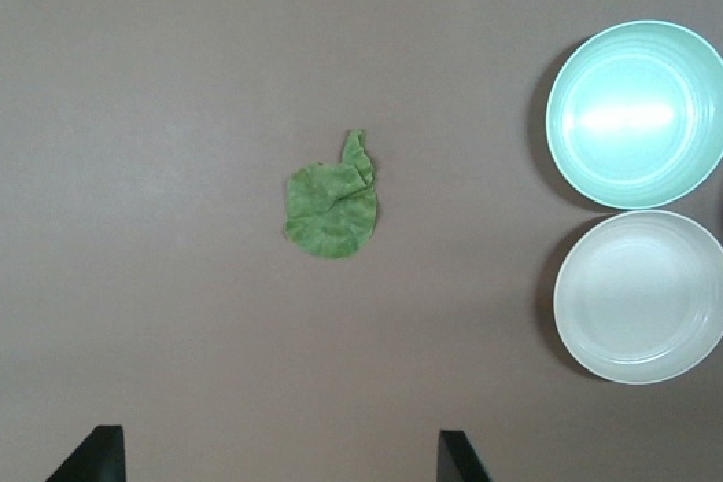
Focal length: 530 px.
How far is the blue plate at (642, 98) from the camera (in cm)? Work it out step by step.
Actual size ≈ 19.8 cm
Opposite edges: (640, 21), (640, 208)
Size in the image = 208 − 21 = 187 px
Distance = focal length × actual size / size in the image = 530 × 19.8 / 187 = 56.1 cm
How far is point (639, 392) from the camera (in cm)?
62.5
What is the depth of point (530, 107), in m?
0.59
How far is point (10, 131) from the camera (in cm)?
62.4
